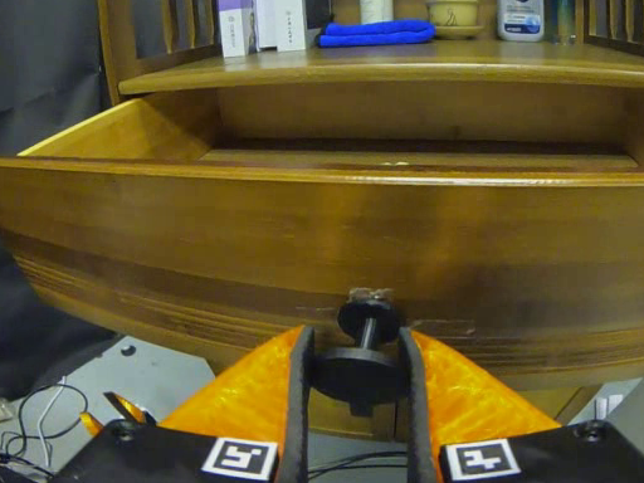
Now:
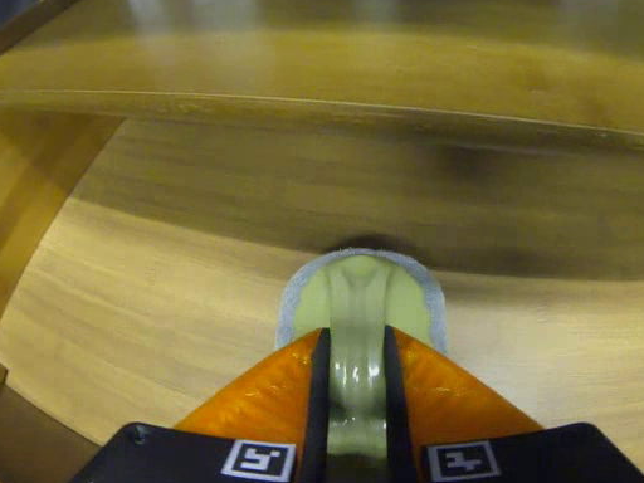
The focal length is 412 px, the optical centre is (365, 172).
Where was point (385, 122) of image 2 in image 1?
[401, 71]
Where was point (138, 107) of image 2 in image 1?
[285, 76]
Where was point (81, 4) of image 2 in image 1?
[194, 63]
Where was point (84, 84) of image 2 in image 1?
[245, 71]
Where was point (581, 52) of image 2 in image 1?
[483, 57]
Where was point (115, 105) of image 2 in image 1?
[269, 76]
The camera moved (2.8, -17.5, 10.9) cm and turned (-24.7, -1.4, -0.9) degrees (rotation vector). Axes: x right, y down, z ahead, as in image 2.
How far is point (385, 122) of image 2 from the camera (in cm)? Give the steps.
Match in image 1: (401, 71)
Lens distortion: too large to triangulate
Depth by eye ≈ 11.0 cm
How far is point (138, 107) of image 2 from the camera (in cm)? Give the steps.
Match in image 1: (285, 76)
Lens distortion: too large to triangulate
Depth by eye ≈ 12.7 cm
